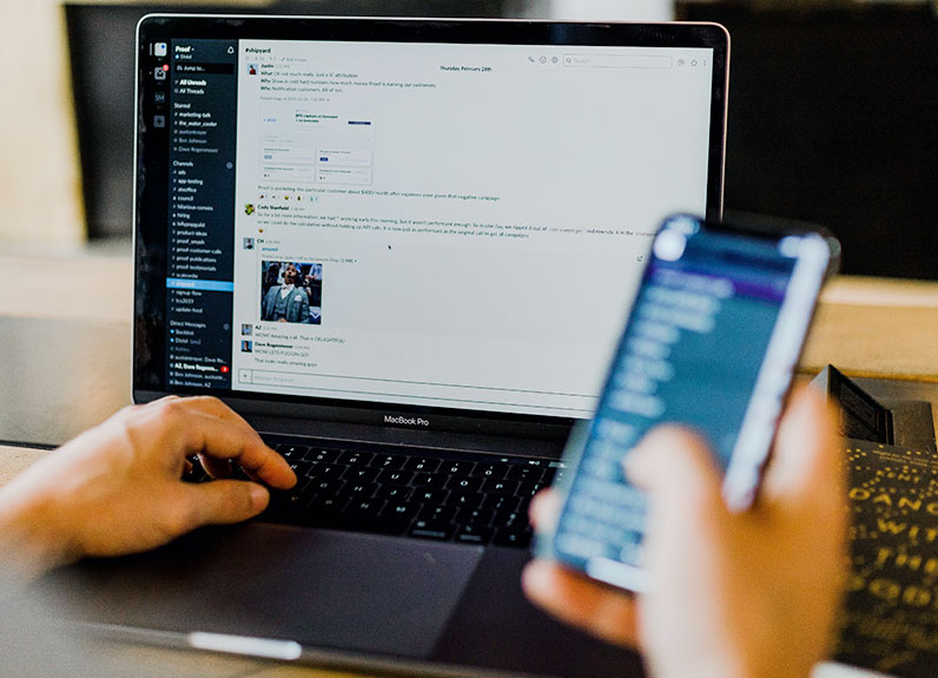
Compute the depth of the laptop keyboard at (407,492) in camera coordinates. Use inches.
25.5 in
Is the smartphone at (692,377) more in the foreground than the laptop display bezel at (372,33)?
Yes
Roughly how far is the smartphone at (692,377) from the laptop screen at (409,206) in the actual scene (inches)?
9.7 in
